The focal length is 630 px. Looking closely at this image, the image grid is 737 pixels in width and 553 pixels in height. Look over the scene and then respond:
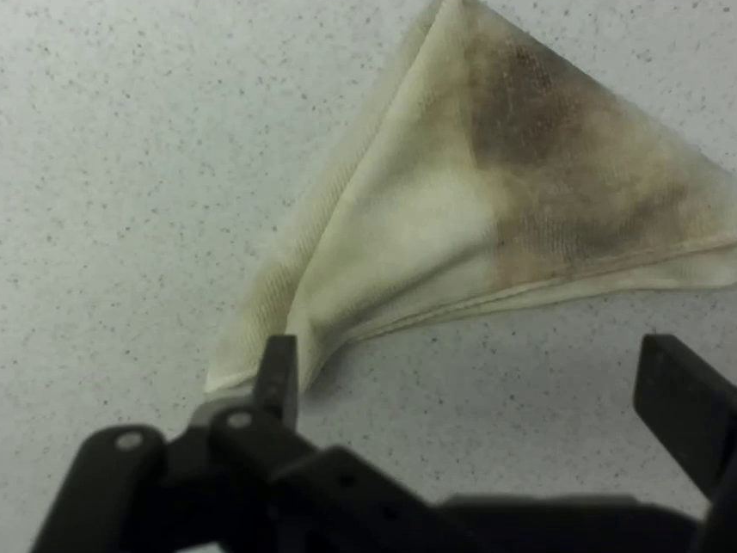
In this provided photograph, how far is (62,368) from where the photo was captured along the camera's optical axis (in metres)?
0.30

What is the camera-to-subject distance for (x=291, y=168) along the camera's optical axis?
0.922 ft

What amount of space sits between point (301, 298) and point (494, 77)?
12.6 cm

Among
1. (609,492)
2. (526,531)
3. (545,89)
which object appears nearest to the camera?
(526,531)

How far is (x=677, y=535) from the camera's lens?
0.299ft

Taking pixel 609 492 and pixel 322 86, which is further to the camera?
pixel 609 492

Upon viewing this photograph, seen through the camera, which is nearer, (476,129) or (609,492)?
(476,129)

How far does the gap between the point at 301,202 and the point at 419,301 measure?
7.0cm

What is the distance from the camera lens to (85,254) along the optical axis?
0.29 metres

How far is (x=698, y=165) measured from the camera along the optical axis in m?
0.28

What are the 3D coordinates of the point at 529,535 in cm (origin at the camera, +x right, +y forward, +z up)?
(2.3, 9.0, -3.7)

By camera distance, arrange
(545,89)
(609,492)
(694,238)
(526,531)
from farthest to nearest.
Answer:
1. (609,492)
2. (694,238)
3. (545,89)
4. (526,531)

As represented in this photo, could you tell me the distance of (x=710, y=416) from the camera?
0.13 metres

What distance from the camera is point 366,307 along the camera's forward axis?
28.6cm

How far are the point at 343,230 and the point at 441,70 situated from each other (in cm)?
7.7

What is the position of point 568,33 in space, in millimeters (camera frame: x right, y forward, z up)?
(84, 270, 102)

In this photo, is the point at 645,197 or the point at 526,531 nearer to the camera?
the point at 526,531

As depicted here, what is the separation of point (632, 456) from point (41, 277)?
0.31m

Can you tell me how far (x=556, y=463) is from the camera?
1.116 ft

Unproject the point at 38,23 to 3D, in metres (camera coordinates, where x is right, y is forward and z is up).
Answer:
(-0.137, 0.255, 0.105)

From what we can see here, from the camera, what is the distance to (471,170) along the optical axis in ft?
0.88

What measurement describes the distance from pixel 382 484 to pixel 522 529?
0.02 meters

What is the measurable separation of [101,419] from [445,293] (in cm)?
18.5
